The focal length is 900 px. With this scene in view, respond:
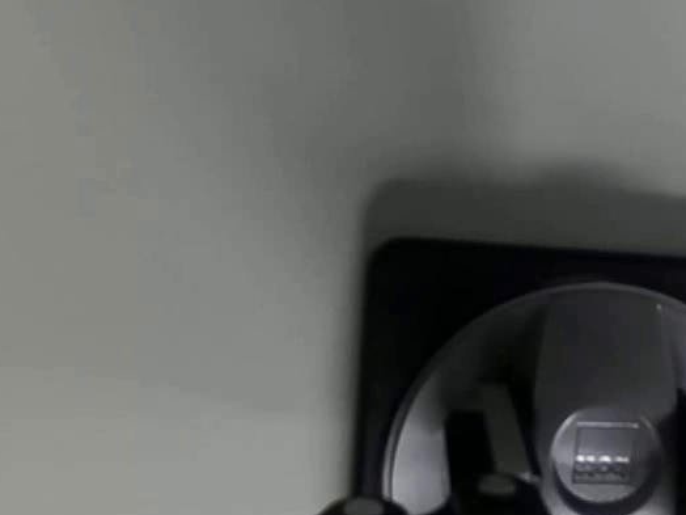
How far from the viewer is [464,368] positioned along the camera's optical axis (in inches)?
6.52

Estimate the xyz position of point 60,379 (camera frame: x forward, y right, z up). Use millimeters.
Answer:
(180, -55, -24)

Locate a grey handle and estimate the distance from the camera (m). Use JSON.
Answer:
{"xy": [604, 380], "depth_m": 0.155}

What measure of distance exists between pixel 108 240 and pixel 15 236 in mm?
17

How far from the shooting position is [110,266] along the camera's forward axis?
175 mm

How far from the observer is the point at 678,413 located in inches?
6.05

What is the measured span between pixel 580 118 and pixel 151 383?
0.097m

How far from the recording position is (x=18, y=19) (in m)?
0.169

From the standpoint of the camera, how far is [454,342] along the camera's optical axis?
0.165 meters

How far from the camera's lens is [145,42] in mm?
168

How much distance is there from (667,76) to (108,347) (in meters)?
0.118

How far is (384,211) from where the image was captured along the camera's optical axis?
0.171 m

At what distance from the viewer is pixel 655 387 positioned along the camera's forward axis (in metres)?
0.154

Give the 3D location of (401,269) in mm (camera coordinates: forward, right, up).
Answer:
(166, 11, -2)

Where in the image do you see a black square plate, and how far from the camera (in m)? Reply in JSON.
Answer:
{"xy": [431, 290], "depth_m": 0.166}

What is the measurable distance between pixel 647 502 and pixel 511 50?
8.5 cm
